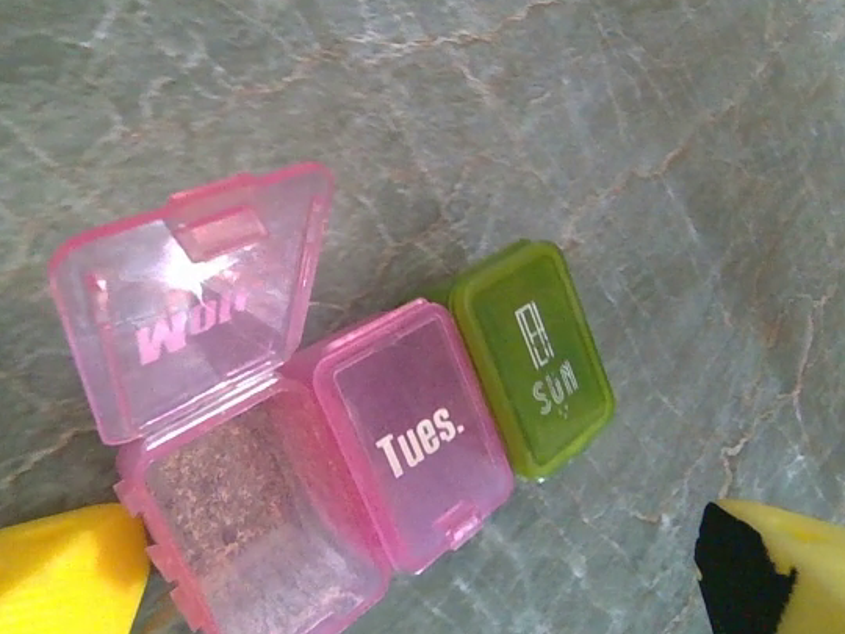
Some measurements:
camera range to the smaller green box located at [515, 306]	114 mm.
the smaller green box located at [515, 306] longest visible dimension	42 mm.
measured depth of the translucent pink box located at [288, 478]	90 mm.
